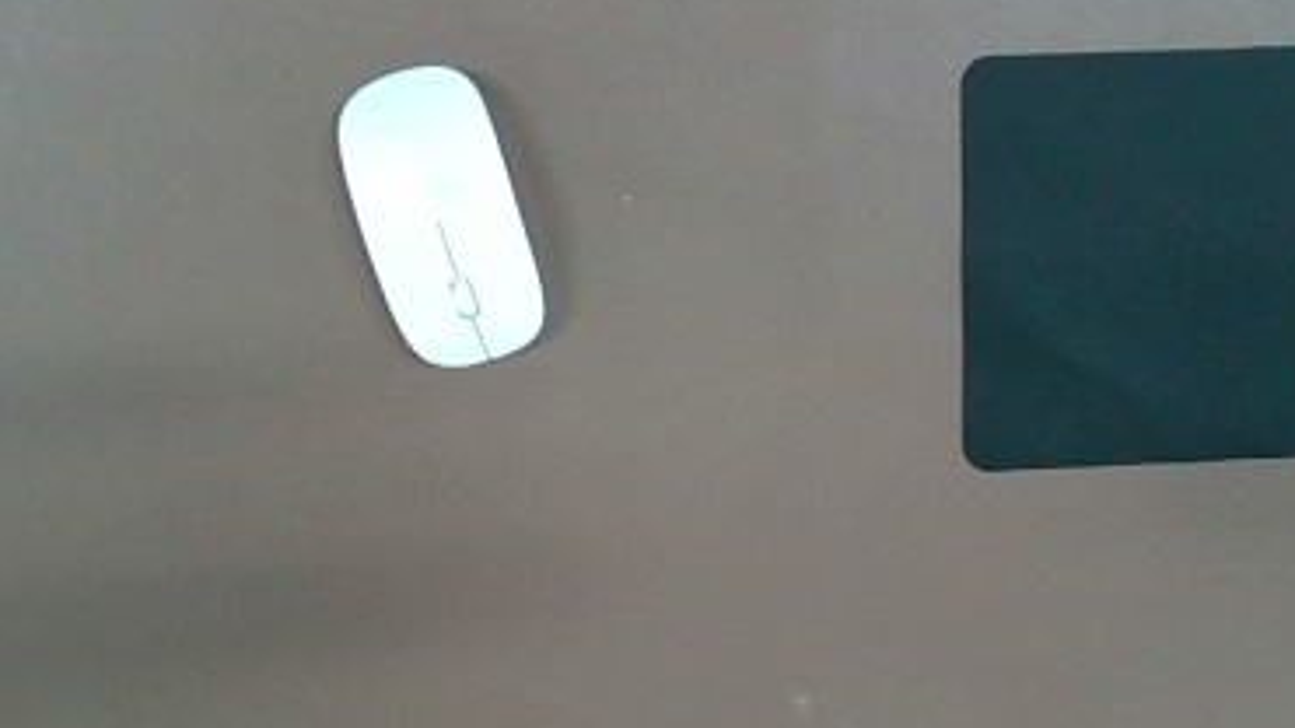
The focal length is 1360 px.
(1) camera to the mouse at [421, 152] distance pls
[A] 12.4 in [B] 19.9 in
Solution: B
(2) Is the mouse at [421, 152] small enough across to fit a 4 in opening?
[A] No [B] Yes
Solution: B
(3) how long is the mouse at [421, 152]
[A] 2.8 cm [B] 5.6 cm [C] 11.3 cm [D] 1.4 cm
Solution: C
